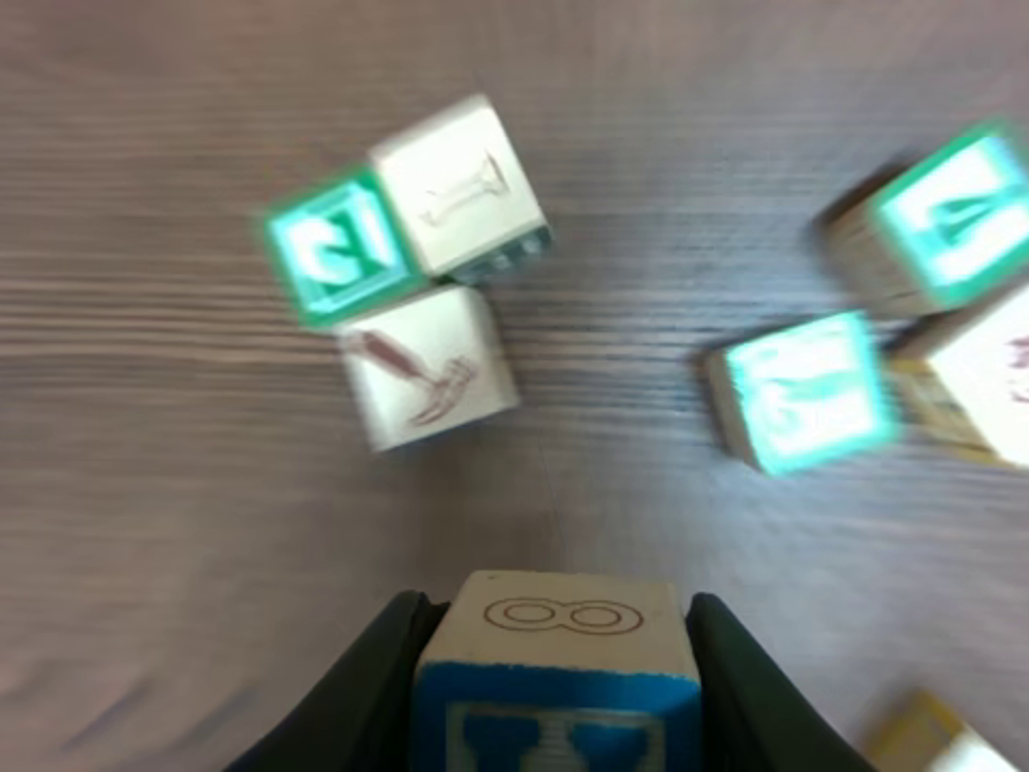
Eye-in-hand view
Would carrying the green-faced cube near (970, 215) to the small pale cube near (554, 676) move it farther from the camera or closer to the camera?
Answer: Closer.
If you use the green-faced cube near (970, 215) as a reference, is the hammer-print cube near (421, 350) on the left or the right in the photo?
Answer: Left.
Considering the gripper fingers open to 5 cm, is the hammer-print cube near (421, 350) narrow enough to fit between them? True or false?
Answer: True.
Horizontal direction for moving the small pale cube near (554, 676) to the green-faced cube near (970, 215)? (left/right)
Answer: Right.
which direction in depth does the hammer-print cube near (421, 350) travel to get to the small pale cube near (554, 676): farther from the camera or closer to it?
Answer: Closer.
